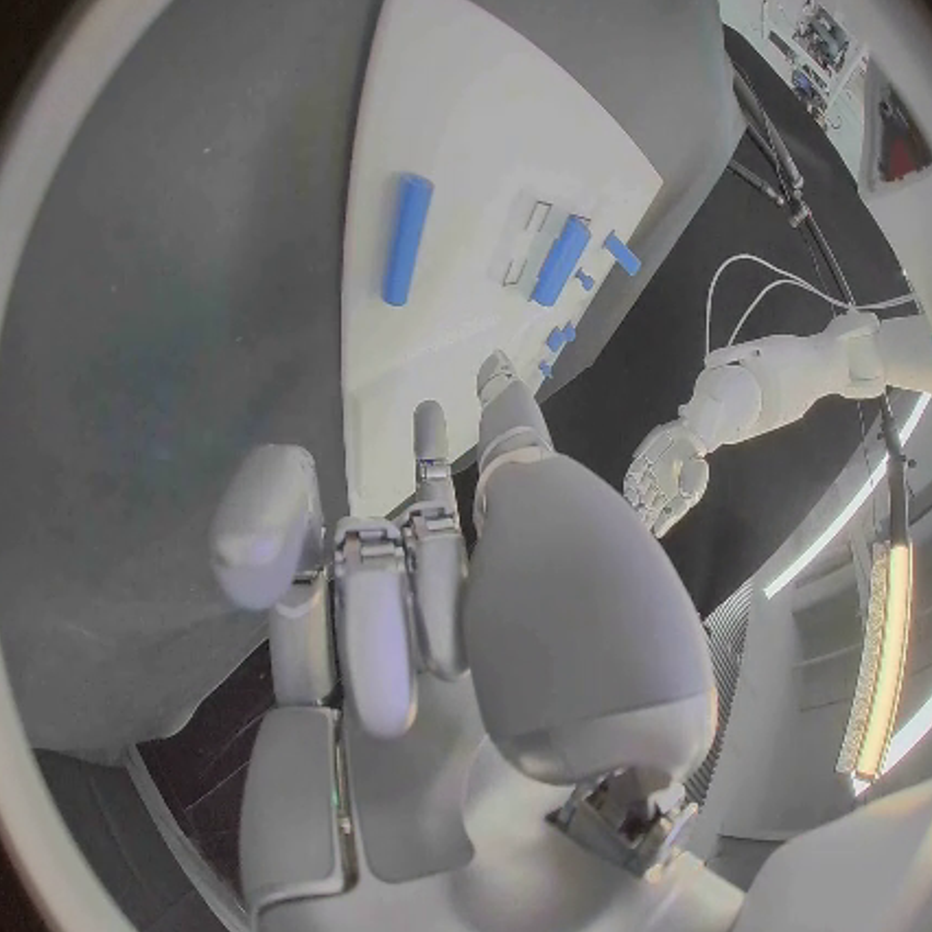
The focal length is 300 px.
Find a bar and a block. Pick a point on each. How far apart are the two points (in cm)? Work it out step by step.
Bar: pixel (408, 239), depth ≈ 10.4 cm
Block: pixel (561, 261), depth ≈ 18.8 cm
Difference in the image plane ≈ 9.6 cm
Depth difference = 18.8 - 10.4 = 8.4 cm
Straight-line distance = sqrt(difference in the image plane^2 + depth difference^2) = sqrt(9.6^2 + 8.4^2) = 12.8 cm
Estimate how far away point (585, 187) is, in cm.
17.7
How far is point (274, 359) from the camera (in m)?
0.111
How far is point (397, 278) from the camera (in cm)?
11.7
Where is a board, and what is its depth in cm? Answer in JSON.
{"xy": [484, 160], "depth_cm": 11.2}
